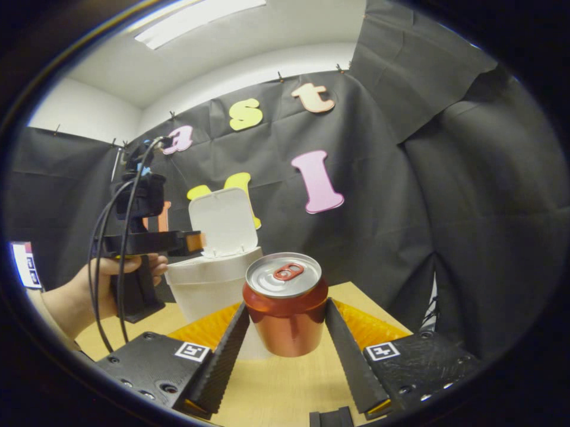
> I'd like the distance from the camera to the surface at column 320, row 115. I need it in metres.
It's roughly 0.847 m from the lens.
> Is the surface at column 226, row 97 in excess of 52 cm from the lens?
yes
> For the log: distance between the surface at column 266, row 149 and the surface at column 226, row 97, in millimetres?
Around 588 mm, point to point.
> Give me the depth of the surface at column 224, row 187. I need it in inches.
Around 35.2 in.
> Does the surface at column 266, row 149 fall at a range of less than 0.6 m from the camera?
no
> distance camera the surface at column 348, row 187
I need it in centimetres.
The depth is 78.2 cm.
